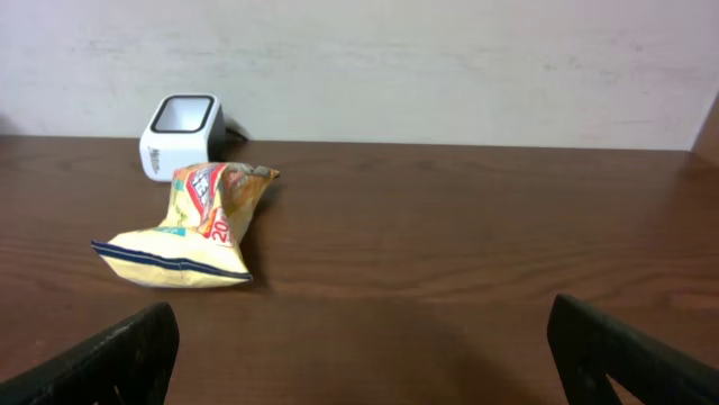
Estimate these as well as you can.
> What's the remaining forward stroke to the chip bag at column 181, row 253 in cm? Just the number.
17
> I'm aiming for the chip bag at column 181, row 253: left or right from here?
left
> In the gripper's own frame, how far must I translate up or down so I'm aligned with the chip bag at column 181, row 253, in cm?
down by 9
